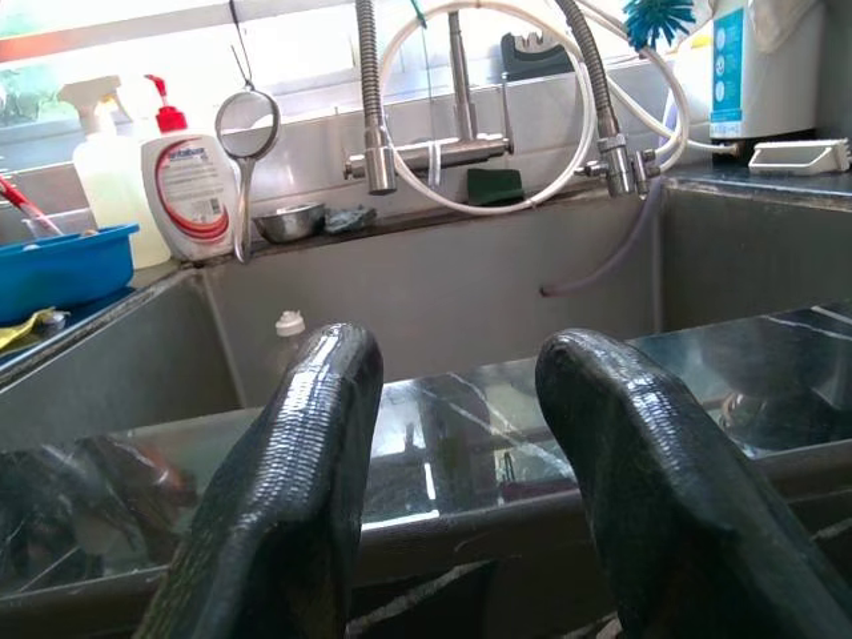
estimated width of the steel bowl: 1.4in.
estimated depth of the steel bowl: 22.7in.
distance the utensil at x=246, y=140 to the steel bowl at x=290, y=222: 4.3in.
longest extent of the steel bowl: 2.8in.
